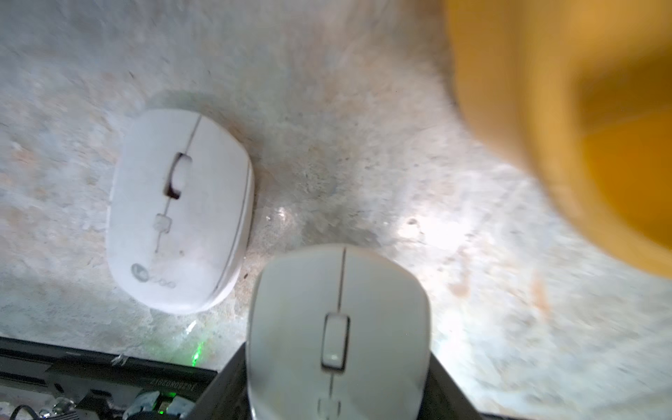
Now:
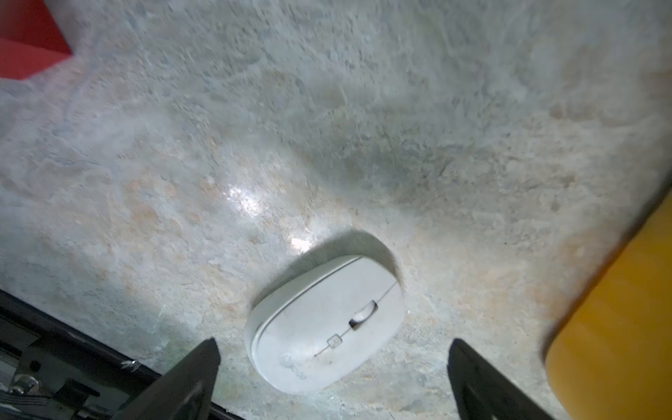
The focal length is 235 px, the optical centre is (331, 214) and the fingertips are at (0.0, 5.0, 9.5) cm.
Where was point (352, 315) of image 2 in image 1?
[164, 183]
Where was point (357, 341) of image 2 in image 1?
[192, 211]
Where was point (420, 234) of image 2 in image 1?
[207, 44]
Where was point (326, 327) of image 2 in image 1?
[144, 213]
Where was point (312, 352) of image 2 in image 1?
[150, 249]
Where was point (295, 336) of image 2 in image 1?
[127, 241]
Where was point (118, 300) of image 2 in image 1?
[67, 306]
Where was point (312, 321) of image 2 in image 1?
[128, 214]
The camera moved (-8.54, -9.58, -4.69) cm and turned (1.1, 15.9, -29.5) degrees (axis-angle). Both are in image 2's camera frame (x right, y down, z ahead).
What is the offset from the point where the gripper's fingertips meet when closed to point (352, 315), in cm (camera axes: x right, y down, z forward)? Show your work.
Same point in image 1: (164, 183)
Lens distortion: small
Without the rotation = (164, 183) rotated by (-1.1, -15.9, 29.5) degrees = (95, 62)
Parallax in x = 95 - 352 = -257 px
Pixels from centre = 95 - 331 = -236 px
Depth = (focal length · move right - pixels from centre · move ahead) / parallax = (235 · (-8.54) - (-236) · (-4.69)) / (-257) = (-2006.9 - 1106.84) / (-257) = -3113.74 / (-257) = 12.1 cm
Right of the camera ≈ 1.1 cm
Down from the camera ≈ 4.9 cm
Offset = (right, down, depth) - fingertips = (1.1, 4.9, 12.1) - (0.0, 5.0, 9.5) = (1.1, -0.1, 2.6) cm
Between the fingers? no
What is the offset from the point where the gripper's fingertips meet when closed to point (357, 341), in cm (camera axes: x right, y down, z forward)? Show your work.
Same point in image 1: (192, 211)
Lens distortion: small
Without the rotation = (192, 211) rotated by (-1.1, -15.9, 29.5) degrees = (113, 112)
Parallax in x = 113 - 357 = -244 px
Pixels from centre = 113 - 331 = -218 px
Depth = (focal length · move right - pixels from centre · move ahead) / parallax = (235 · (-8.54) - (-218) · (-4.69)) / (-244) = (-2006.9 - 1022.42) / (-244) = -3029.32 / (-244) = 12.4 cm
Right of the camera ≈ 1.4 cm
Down from the camera ≈ 6.3 cm
Offset = (right, down, depth) - fingertips = (1.4, 6.3, 12.4) - (0.0, 5.0, 9.5) = (1.4, 1.3, 2.9) cm
Between the fingers? no
